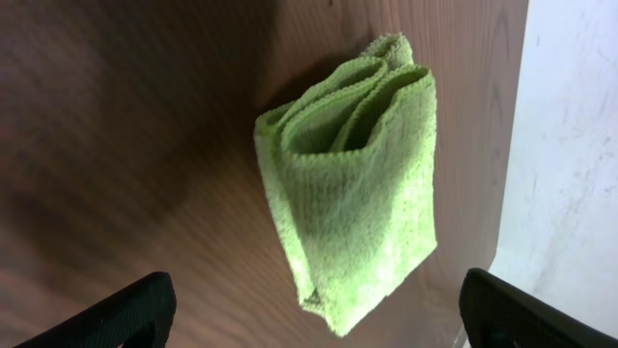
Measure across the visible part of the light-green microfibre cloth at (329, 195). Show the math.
Real size ≈ 8.3 cm
Edge pixels: (271, 214), (433, 164)
Size in the image = √((433 − 271)² + (214 − 164)²) = 170 px
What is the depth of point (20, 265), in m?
0.097
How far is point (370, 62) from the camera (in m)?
0.140
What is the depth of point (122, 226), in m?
0.116
